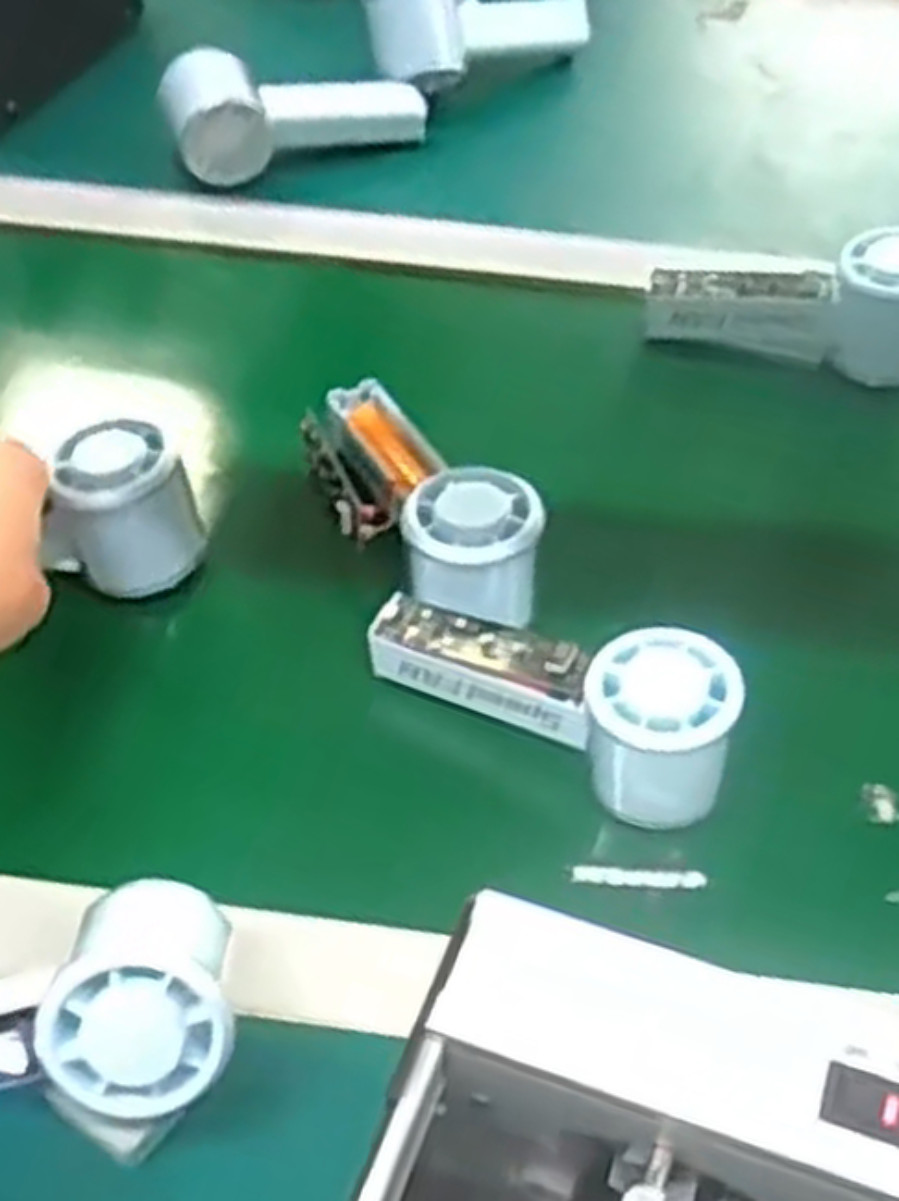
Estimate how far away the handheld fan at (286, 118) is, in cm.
79.7
